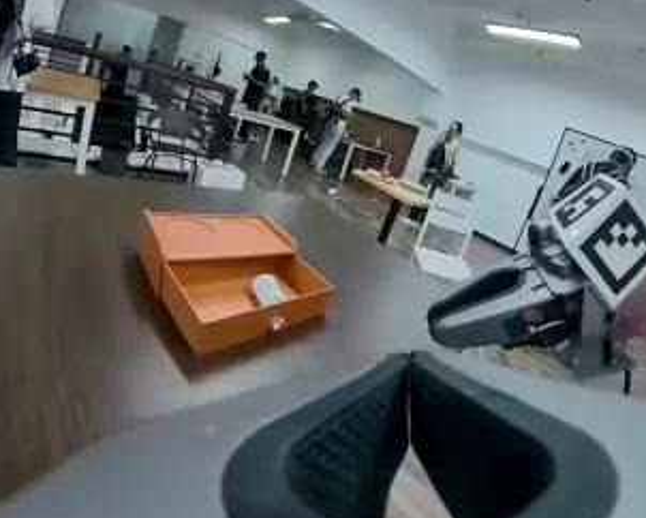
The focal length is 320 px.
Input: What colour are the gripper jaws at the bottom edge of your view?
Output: Black
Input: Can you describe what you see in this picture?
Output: An orange box with an open drawer holding a small white object sits on a dark table in front of gripper jaws, with another gripper bearing black-and-white markers to the right and people standing among tables in the room behind.
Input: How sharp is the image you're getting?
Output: Somewhat soft and blurry
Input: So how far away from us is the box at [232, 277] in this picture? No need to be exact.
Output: 0.6 m.
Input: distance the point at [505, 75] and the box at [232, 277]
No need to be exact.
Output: 5.3 m.
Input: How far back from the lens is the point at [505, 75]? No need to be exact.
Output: 4.0 m.
